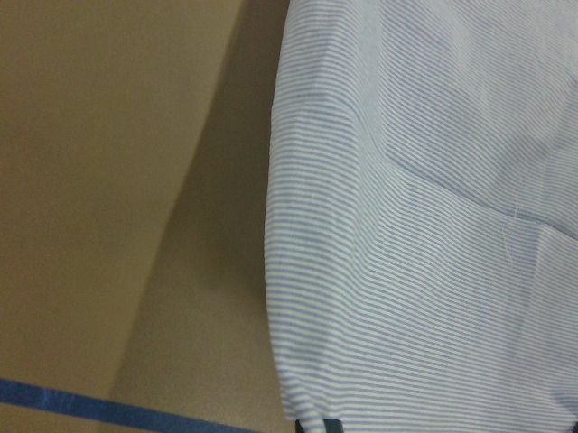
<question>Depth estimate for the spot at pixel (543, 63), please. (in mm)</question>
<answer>283 millimeters, roughly.</answer>
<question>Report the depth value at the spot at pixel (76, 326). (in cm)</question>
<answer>It's roughly 18.8 centimeters from the lens.</answer>
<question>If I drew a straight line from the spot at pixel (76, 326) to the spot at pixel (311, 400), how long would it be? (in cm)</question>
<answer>It comes to 11.2 centimeters.</answer>
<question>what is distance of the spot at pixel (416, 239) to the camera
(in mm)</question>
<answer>Maybe 232 millimeters.</answer>
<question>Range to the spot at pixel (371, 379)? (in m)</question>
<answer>Its depth is about 0.202 meters.</answer>
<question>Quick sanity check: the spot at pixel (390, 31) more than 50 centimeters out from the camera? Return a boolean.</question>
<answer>false</answer>
